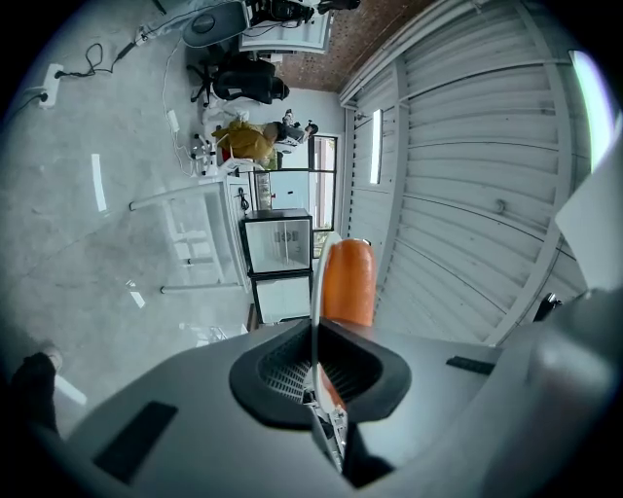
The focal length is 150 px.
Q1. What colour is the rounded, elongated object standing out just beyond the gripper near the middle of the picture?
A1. It is orange.

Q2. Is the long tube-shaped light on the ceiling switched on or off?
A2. It is switched on.

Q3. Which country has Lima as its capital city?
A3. Lima is the capital city of Peru.

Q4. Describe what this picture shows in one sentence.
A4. A sideways fisheye view from a gripper shows a bright workshop or office with a shiny pale floor, a white ribbed ceiling, desks and chairs, and a rounded orange object just beyond the gripper.

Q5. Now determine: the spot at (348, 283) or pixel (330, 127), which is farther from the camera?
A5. pixel (330, 127)

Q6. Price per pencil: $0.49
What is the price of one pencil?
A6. $0.49

